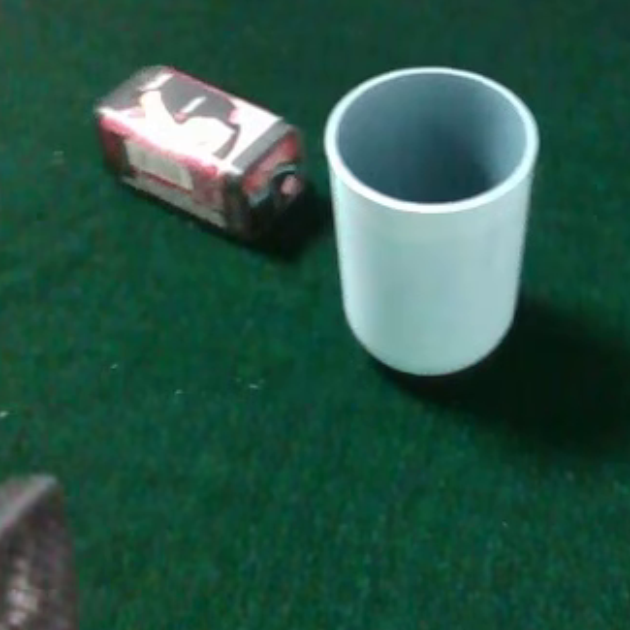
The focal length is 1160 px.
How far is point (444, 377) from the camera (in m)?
0.457
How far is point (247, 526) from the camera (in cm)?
41.2
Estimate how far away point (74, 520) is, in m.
0.412
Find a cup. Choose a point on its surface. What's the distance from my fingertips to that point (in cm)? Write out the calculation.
Where the fingertips would meet: pixel (523, 555), depth ~ 12.0 cm
Cup: pixel (433, 146), depth ~ 44.1 cm
Forward = object depth - fingertip depth = 44.1 - 12.0 = 32.1 cm
Right of the fingertips ~ -2.2 cm
Down from the fingertips ~ -7.2 cm
Total distance = sqrt(forward**2 + right**2 + down**2) = sqrt(32.1**2 + (-2.2)**2 + (-7.2)**2) = 33.0 cm
